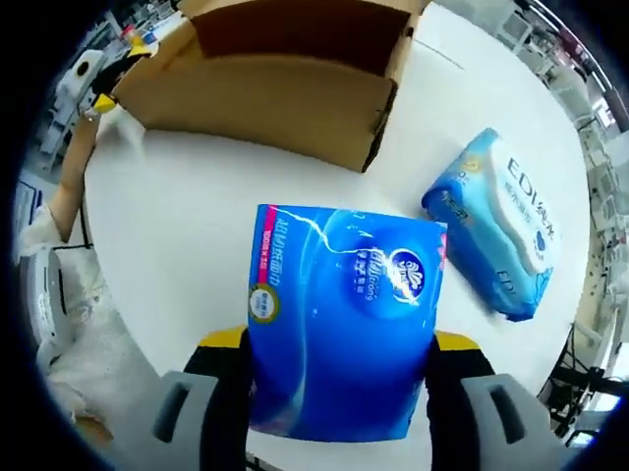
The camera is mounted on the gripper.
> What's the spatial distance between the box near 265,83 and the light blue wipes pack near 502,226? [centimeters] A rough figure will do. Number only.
16
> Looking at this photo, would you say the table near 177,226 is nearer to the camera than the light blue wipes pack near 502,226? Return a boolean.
false
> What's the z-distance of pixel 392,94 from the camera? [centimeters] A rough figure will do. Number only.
7
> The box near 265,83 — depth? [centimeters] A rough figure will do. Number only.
8
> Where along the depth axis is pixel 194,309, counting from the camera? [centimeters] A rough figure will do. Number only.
13
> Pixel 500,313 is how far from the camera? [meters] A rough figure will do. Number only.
0.14
